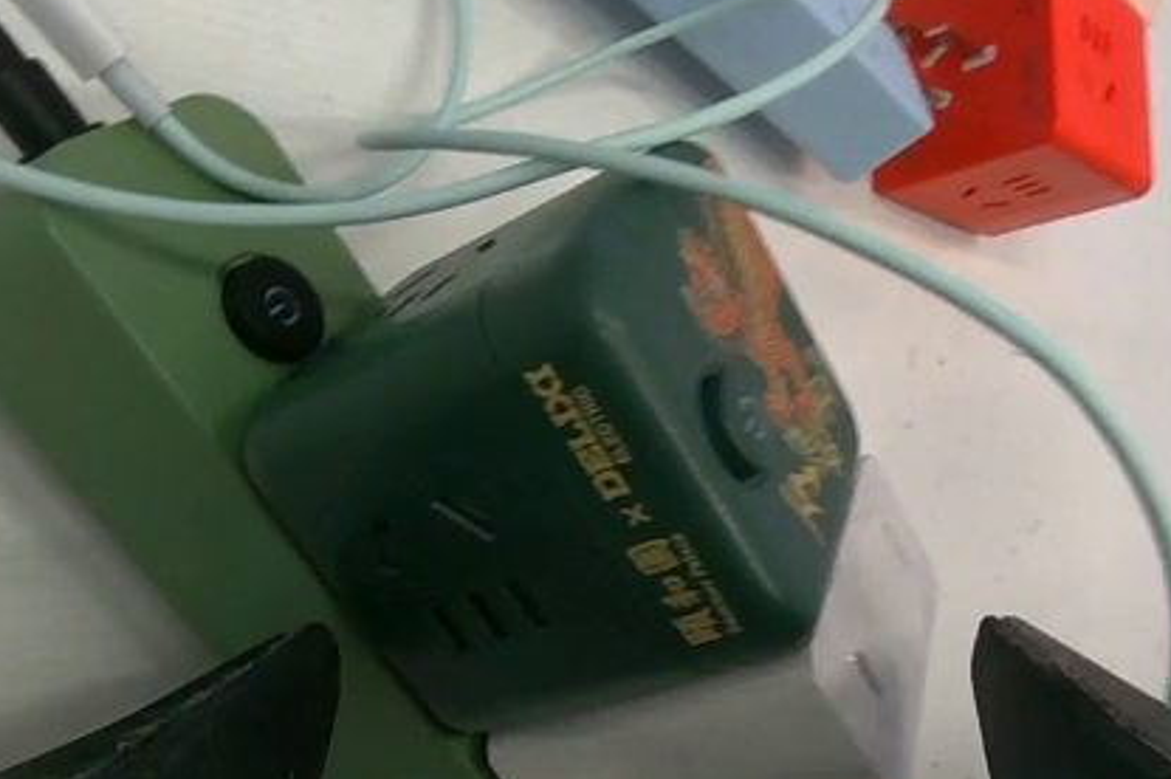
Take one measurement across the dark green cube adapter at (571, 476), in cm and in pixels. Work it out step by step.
Real size ≈ 7.4 cm
Endpoints: (340, 598), (818, 348)
Apparent size = √((818 − 340)² + (598 − 348)²) = 539 px
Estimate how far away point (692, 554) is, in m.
0.13
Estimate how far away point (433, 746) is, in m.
0.16
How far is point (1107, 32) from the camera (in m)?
0.30
